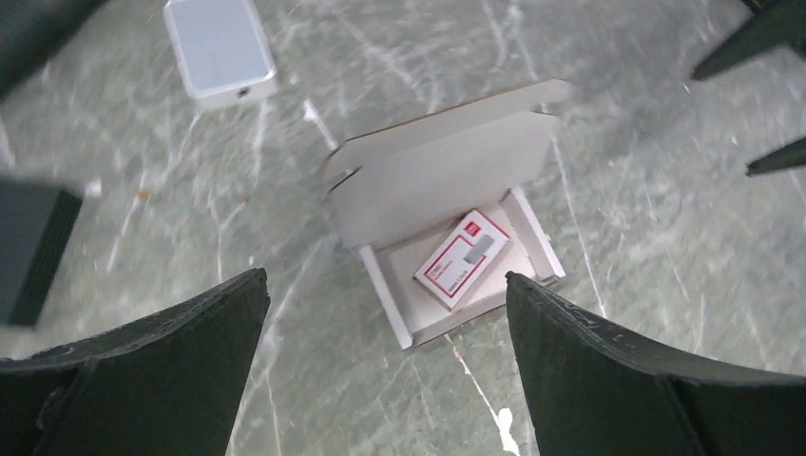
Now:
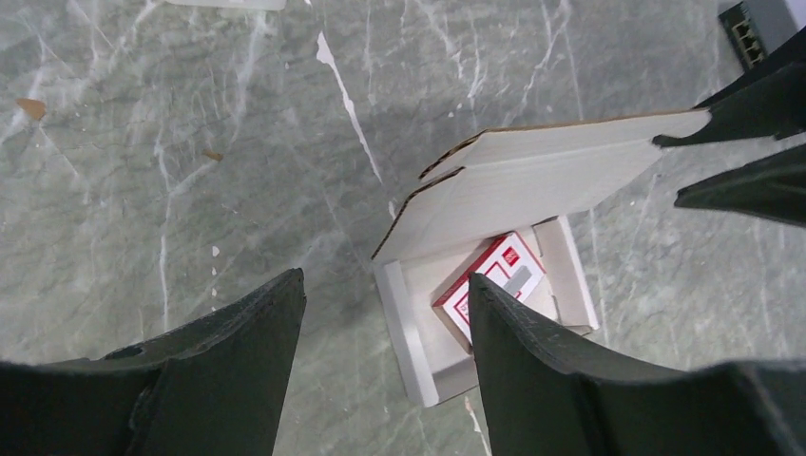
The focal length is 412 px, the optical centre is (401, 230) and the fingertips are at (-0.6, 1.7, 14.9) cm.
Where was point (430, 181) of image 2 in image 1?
[336, 181]
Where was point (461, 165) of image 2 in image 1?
[354, 166]
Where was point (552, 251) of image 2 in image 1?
[516, 218]
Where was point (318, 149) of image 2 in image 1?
[313, 180]
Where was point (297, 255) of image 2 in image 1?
[305, 255]
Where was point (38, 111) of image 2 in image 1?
[145, 195]
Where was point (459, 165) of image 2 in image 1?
[352, 166]
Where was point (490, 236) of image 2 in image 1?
[456, 216]
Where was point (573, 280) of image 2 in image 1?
[537, 239]
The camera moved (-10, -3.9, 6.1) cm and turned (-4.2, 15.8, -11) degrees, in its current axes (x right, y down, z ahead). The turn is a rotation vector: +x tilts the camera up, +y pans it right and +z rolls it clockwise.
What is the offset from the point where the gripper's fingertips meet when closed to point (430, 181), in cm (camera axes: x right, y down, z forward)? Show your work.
Same point in image 1: (336, 181)
Lens distortion: small
Without the rotation = (336, 181) rotated by (4.2, -15.8, 11) degrees = (225, 120)
Shift in x = 225 - 430 = -205 px
Pixels from centre = 225 - 401 = -176 px
Depth = (focal length * move right - pixels from centre * move ahead) / shift = (412 * (-10) - (-176) * 6.1) / (-205) = (-4120 - (-1073.6)) / (-205) = -3046.4 / (-205) = 14.9 cm
Right of the camera = (x - centre x) * depth / focal length = (430 - 401) * 14.9 / 412 = 1.0 cm
Down from the camera = (y - centre y) * depth / focal length = (181 - 230) * 14.9 / 412 = -1.8 cm
Offset = (right, down, depth) - fingertips = (1.0, -1.8, 14.9) - (-0.6, 1.7, 14.9) = (1.6, -3.5, 0.0) cm
Would closing now pinch that exact spot? no
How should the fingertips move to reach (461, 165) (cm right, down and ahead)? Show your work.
Same point in image 1: (354, 166)
Lens distortion: small
Without the rotation = (354, 166) rotated by (4.2, -15.8, 11) degrees = (249, 109)
Shift in x = 249 - 461 = -212 px
Pixels from centre = 249 - 401 = -152 px
Depth = (focal length * move right - pixels from centre * move ahead) / shift = (412 * (-10) - (-152) * 6.1) / (-212) = (-4120 - (-927.2)) / (-212) = -3192.8 / (-212) = 15.1 cm
Right of the camera = (x - centre x) * depth / focal length = (461 - 401) * 15.1 / 412 = 2.2 cm
Down from the camera = (y - centre y) * depth / focal length = (165 - 230) * 15.1 / 412 = -2.4 cm
Offset = (right, down, depth) - fingertips = (2.2, -2.4, 15.1) - (-0.6, 1.7, 14.9) = (2.8, -4.1, 0.2) cm
Would closing now pinch that exact spot? no
